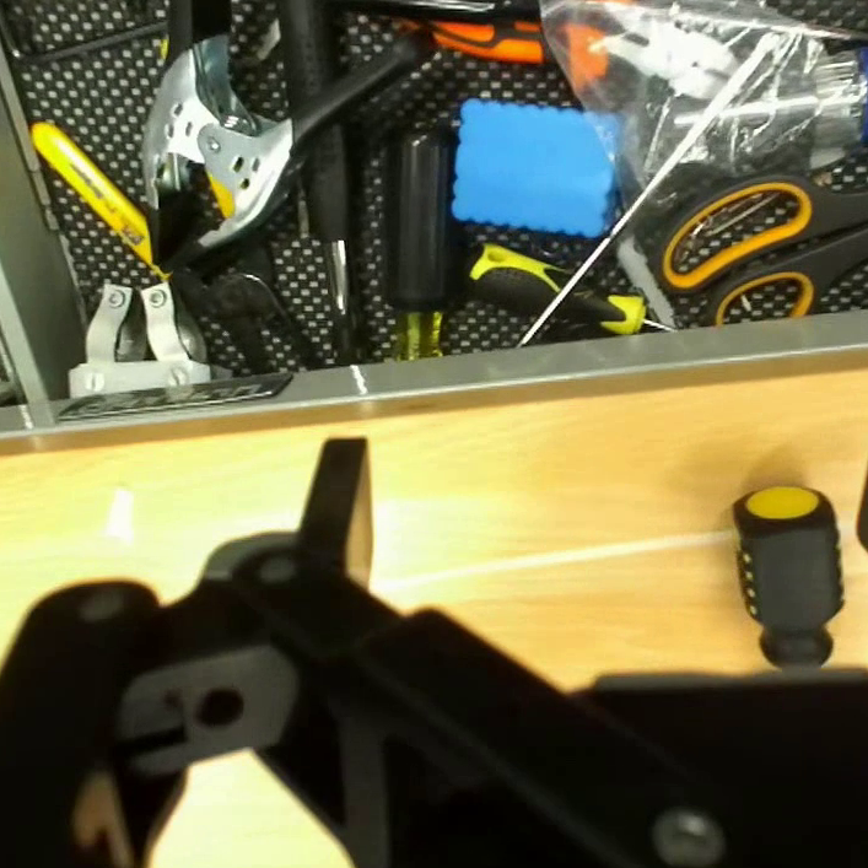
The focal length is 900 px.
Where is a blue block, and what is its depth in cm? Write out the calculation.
Pixel: (535, 166)
Edge pixels: (456, 160), (612, 176)
Apparent size = sqrt((612 - 456)^2 + (176 - 160)^2) = 157 px
Real size ≈ 6.4 cm
Depth = focal length * real size / apparent size = 900 * 6.4 / 157 = 36.7 cm
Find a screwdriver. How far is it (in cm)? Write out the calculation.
Pixel: (790, 570)
Edge pixels: (740, 582), (842, 571)
Apparent size = sqrt((842 - 740)^2 + (582 - 571)^2) = 103 px
Real size ≈ 3.2 cm
Depth = focal length * real size / apparent size = 900 * 3.2 / 103 = 28.0 cm
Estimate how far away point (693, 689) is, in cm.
9.3
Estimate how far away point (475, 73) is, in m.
0.381
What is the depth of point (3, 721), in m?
0.086
